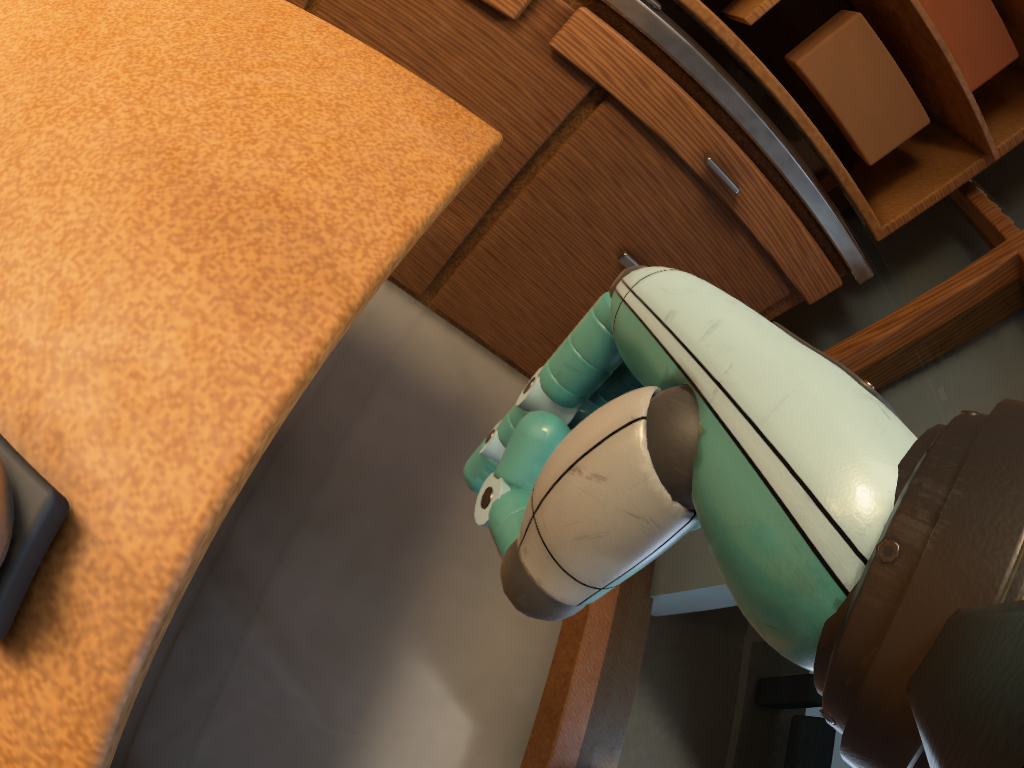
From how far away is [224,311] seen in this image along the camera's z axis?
27.8cm

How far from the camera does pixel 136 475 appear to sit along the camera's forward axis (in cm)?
20.4

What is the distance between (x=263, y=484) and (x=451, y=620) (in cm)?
68.0

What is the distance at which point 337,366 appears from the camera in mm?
1410

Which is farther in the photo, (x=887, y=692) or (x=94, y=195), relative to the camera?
(x=94, y=195)

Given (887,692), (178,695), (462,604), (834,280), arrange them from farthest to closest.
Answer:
1. (462,604)
2. (834,280)
3. (178,695)
4. (887,692)

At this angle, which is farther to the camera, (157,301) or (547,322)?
(547,322)

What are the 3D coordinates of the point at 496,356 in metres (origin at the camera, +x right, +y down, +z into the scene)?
(-0.061, -0.109, 1.824)

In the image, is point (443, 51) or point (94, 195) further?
point (443, 51)

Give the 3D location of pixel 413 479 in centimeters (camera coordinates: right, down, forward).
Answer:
(-30.9, 29.9, 140.3)

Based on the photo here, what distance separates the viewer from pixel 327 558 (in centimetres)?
114.5

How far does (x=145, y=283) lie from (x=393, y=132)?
330 mm

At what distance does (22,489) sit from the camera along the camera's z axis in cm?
13.5

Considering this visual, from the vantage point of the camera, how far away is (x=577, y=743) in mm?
1090

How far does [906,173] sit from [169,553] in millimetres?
1777

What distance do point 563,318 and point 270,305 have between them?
1293 mm

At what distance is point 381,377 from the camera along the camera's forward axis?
1.492 meters

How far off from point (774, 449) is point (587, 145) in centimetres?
119.4

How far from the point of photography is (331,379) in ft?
4.525

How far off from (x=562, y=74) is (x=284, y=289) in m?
0.971

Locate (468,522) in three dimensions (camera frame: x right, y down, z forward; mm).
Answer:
(-141, 449, 1445)

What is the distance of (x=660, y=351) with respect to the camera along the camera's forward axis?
100 millimetres

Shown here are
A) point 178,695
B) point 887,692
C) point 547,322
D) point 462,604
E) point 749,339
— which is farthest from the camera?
point 547,322
